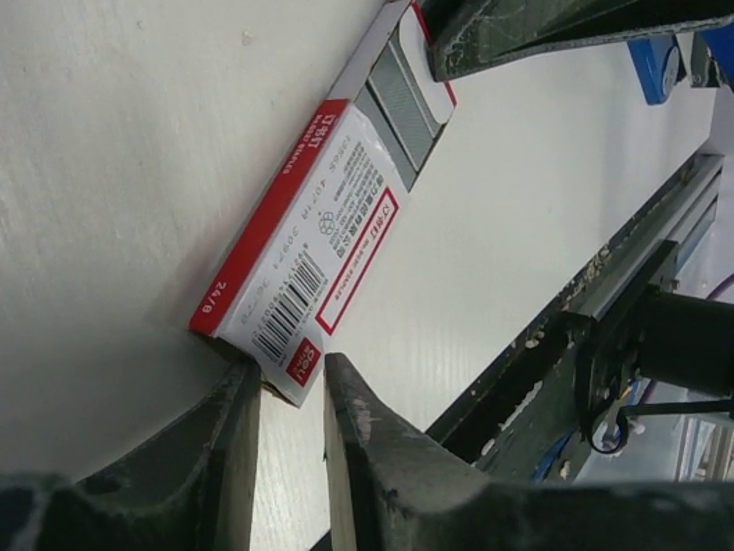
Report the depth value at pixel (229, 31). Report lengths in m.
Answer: The depth is 0.127 meters.
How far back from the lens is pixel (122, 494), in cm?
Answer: It's 6.4 centimeters away.
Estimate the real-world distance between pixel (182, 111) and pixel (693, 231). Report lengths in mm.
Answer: roughly 598 millimeters
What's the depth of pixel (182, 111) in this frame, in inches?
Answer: Looks like 4.7 inches.
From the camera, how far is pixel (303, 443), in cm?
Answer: I'd estimate 17.5 centimeters.
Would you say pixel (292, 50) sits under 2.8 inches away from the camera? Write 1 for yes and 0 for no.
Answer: 0
